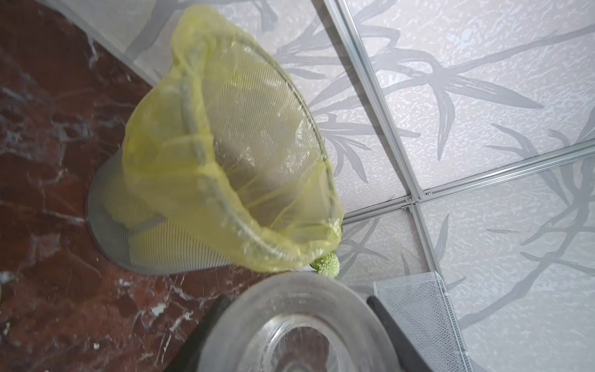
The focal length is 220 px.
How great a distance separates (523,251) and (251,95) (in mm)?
791

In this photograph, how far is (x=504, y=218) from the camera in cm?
64.8

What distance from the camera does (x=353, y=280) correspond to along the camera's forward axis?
2.713 ft

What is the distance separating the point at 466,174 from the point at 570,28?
1.348 ft

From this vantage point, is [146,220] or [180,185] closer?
[180,185]

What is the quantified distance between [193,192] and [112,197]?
0.21 meters

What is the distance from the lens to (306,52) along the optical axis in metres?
0.45

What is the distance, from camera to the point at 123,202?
0.868 ft

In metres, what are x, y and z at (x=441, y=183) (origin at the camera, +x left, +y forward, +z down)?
(-0.501, 0.762, -0.009)

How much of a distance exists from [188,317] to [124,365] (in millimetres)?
97

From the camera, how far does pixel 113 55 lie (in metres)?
0.43

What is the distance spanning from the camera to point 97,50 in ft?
1.33

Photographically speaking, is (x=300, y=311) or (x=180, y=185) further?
(x=180, y=185)

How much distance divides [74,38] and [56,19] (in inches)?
1.14

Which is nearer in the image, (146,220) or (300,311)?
(300,311)

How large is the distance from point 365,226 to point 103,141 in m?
0.82

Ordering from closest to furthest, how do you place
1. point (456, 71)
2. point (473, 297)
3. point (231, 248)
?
point (231, 248) < point (456, 71) < point (473, 297)

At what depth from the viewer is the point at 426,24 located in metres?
0.40

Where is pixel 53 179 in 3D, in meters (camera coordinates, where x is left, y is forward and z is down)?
(0.326, 0.310, -0.008)

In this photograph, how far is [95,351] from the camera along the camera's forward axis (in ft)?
0.97

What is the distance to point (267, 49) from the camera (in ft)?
1.47

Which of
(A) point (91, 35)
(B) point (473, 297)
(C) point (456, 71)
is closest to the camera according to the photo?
(A) point (91, 35)

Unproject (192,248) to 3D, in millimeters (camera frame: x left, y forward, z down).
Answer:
(117, 258, 66)
